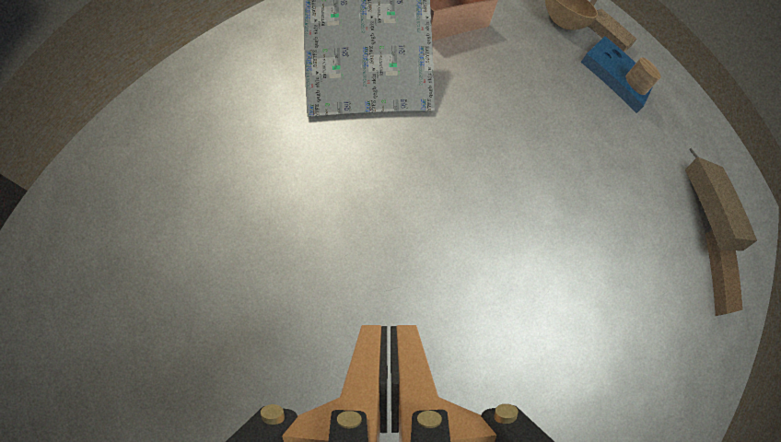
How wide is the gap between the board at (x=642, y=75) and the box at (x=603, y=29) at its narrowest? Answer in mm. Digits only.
20

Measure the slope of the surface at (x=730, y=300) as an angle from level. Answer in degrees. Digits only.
1

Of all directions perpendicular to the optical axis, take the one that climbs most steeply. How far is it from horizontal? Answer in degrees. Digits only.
19

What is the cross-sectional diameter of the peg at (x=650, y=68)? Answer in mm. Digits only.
37

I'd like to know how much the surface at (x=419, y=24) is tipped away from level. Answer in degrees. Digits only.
37

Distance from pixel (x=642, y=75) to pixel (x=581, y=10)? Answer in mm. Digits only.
155

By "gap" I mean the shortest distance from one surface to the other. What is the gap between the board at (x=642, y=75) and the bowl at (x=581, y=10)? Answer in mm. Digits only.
26

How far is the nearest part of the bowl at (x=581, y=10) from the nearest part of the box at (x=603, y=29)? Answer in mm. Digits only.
14

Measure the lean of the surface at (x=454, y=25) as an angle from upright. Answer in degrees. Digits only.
0

